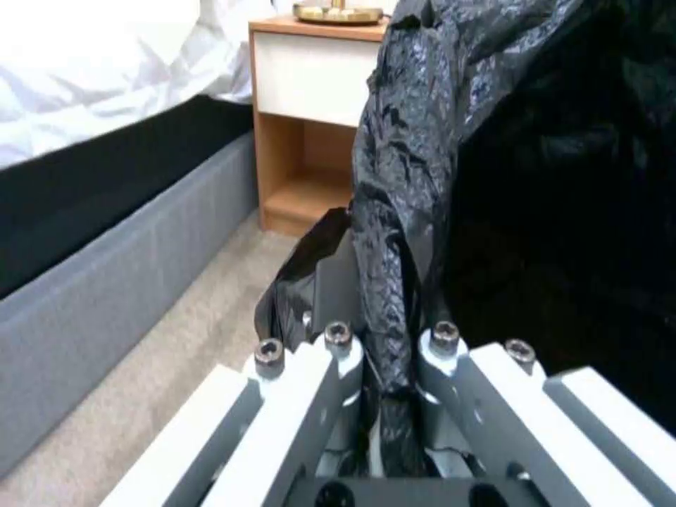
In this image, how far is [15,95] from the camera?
441 mm

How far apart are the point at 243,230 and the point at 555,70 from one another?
963 millimetres

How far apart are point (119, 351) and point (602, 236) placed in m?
0.77

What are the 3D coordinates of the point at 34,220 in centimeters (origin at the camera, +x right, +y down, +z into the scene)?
(-47.1, -3.5, 52.7)

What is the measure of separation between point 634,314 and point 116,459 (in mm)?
670

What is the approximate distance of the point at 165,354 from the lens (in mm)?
697

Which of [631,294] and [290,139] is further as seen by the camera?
[290,139]

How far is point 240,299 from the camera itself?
2.701 feet

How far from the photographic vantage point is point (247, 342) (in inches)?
28.78

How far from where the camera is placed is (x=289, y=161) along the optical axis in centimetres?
113.5

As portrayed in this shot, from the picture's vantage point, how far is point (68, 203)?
0.57 metres

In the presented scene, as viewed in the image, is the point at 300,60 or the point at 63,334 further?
the point at 300,60

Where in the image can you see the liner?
[393, 232]

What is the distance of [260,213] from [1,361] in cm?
69.3

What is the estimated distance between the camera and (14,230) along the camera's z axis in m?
0.50

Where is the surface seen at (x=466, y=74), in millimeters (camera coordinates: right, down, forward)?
(45, -46, 120)

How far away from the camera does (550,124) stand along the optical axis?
176mm

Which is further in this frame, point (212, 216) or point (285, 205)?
point (285, 205)
